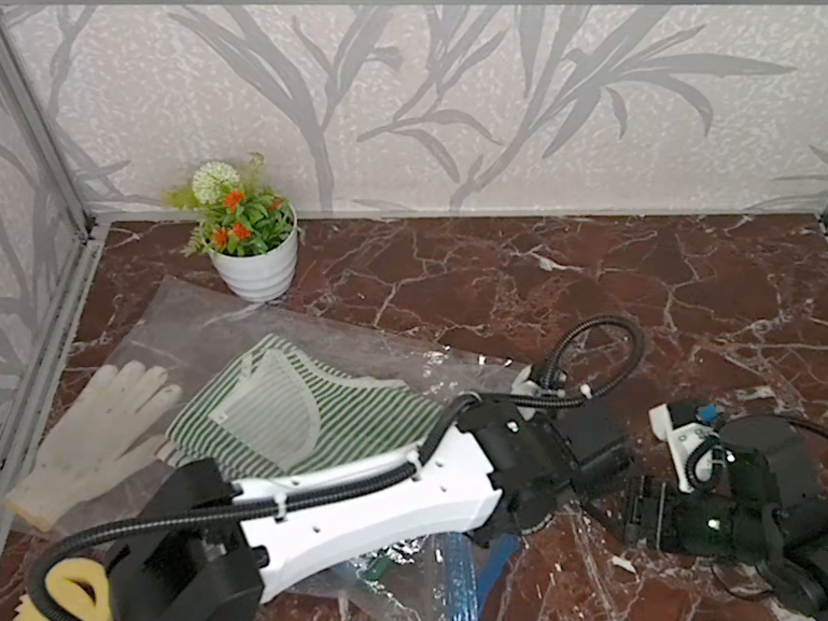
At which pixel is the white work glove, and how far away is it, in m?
(120, 403), 1.016 m
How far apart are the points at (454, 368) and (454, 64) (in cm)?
41.5
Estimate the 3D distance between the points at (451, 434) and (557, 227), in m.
0.715
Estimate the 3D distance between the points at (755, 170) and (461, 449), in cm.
87.5
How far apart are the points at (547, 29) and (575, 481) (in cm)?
63.3
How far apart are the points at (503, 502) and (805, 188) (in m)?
0.921
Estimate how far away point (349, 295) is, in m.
1.138
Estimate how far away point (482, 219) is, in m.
1.248
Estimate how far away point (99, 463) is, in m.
0.964
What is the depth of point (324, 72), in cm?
108.3
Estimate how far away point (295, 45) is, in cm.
104.6
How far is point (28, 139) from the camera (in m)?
1.106
